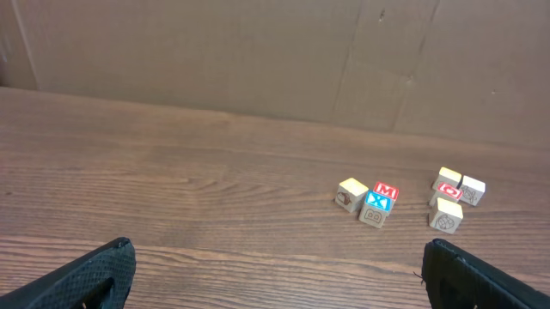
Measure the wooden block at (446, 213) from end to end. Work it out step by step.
Actual size ≈ 4.1 cm
Edge pixels: (440, 230), (451, 201)
Apparent size = √((451 - 440)² + (230 - 201)²) = 31 px
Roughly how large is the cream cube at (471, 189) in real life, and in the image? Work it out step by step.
Actual size ≈ 3.7 cm
Edge pixels: (467, 202), (475, 179)
Apparent size = √((475 - 467)² + (202 - 179)²) = 24 px
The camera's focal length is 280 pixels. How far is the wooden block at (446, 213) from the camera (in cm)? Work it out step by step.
Depth = focal length × actual size / apparent size = 280 × 4.1 / 31 = 37.0 cm
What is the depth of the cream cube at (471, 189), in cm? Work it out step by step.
Depth = focal length × actual size / apparent size = 280 × 3.7 / 24 = 43.2 cm
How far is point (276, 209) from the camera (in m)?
0.36
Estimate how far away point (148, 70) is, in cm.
57.1
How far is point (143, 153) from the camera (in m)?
0.42
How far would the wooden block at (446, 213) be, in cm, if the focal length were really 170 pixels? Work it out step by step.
Depth = focal length × actual size / apparent size = 170 × 4.1 / 31 = 22.5 cm
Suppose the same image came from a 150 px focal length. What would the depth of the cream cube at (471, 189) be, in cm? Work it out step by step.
Depth = focal length × actual size / apparent size = 150 × 3.7 / 24 = 23.1 cm
